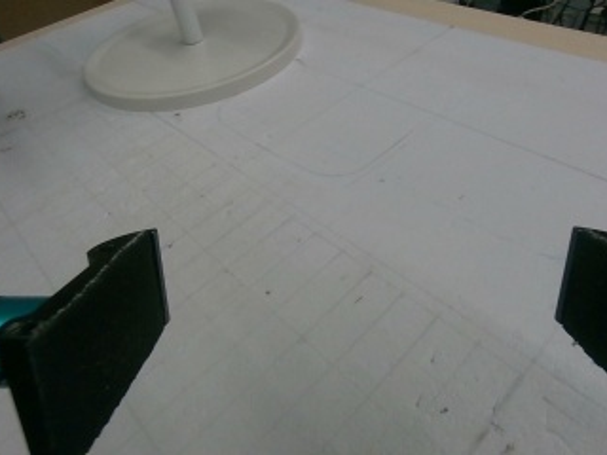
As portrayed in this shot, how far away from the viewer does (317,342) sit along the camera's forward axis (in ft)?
0.597

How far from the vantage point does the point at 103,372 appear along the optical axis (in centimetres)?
7.3

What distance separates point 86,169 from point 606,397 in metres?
0.322

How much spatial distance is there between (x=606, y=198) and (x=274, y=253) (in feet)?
0.590

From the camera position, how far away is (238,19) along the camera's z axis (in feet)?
1.373

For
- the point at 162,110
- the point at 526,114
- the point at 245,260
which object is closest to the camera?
the point at 245,260

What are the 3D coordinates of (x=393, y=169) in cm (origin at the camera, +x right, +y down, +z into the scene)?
(5.6, -3.6, 25.2)

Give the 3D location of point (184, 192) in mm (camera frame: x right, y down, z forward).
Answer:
(-75, -22, 264)

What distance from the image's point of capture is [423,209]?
0.226 metres

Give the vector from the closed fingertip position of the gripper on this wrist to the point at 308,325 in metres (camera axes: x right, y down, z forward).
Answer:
(-0.010, 0.038, 0.076)

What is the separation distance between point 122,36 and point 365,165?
0.327m

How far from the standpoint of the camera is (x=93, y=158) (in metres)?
0.305

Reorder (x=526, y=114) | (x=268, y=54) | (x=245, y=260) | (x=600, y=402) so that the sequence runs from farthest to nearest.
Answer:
(x=268, y=54), (x=526, y=114), (x=245, y=260), (x=600, y=402)

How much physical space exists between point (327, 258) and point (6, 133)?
1.011 feet

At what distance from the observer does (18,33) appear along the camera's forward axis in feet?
4.857

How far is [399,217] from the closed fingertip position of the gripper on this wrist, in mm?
120

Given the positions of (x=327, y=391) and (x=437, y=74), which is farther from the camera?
(x=437, y=74)

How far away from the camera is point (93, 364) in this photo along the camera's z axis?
0.071 m

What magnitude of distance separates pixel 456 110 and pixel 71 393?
28.4 centimetres

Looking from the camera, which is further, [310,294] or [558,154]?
[558,154]

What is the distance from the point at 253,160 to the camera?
0.278m

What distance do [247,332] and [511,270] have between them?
5.02 inches

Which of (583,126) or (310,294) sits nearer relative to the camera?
(310,294)

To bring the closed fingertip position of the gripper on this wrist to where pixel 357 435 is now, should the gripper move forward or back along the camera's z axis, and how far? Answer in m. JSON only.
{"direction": "forward", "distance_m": 0.042}

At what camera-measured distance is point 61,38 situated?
0.486 metres

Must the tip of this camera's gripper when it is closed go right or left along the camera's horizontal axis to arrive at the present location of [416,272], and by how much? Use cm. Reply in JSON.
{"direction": "right", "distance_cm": 4.3}

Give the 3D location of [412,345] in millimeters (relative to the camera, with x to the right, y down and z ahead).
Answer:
(47, 51, 175)
